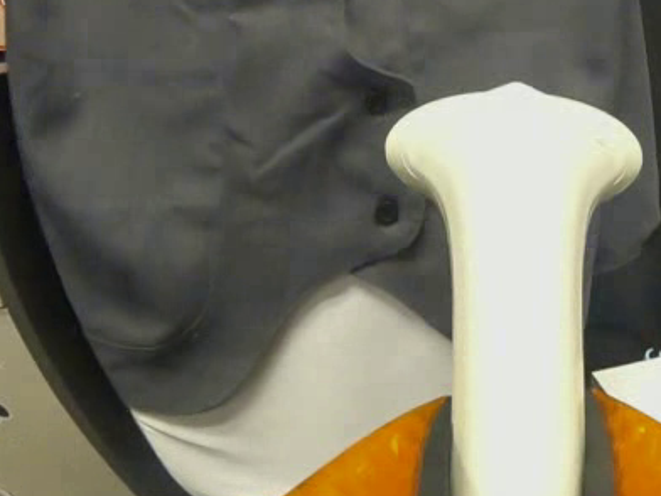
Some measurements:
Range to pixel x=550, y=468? 10 centimeters
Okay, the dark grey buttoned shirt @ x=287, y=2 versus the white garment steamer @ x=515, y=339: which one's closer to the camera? the white garment steamer
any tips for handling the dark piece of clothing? smooth it gently, don't tug the buttons
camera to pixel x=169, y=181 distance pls 34 centimeters
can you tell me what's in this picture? a gripper with orange fingers is holding a white object with a flared top, in front of a dark grey buttoned garment lying over a white surface.
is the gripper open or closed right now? closed around something
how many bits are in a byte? eight
